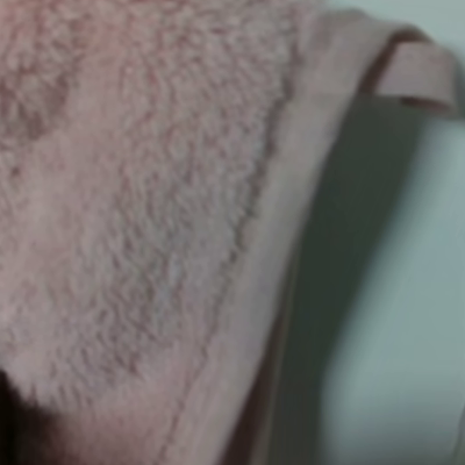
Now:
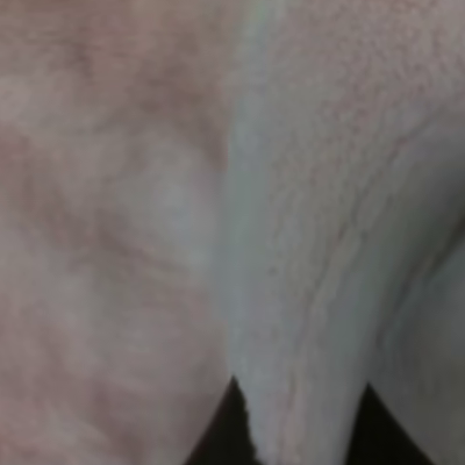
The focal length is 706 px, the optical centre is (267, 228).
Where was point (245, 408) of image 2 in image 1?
on the gripper
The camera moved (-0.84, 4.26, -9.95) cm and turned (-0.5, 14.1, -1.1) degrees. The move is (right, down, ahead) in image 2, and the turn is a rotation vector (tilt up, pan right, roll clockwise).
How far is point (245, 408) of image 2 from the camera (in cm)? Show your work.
Same point in image 1: it moves with the camera, so can't triangulate
Estimated depth: about 10.1 cm
